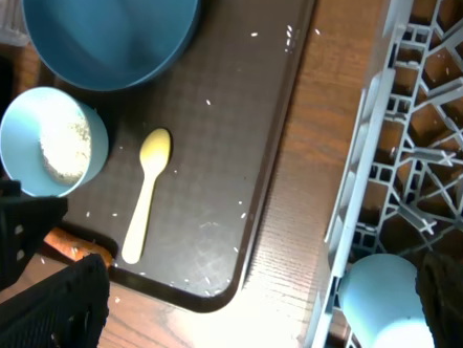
**Question:** Looking at the image, how far left or right of the fingertips is the pale yellow spoon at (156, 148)? A rough figure will do.
**Answer:** The side-to-side move that centers the gripper on the pale yellow spoon is 11 cm left.

**Question:** Looking at the image, how far left or right of the fingertips is the light blue cup at (44, 105)? A rough figure will do.
**Answer:** The side-to-side move that centers the gripper on the light blue cup at (44, 105) is 24 cm left.

**Question:** Along the gripper's pointing direction, how far is the fingertip plane from the pale yellow spoon? A rough figure will do.
**Answer:** For the fingertips to be even with the pale yellow spoon, the arm must advance 28 cm.

**Question:** In the direction the gripper is pointing, how far off is the light blue cup at (44, 105)? A rough figure will do.
**Answer:** Looking down the gripper's axis, the fingertips are behind the light blue cup at (44, 105) by 30 cm.

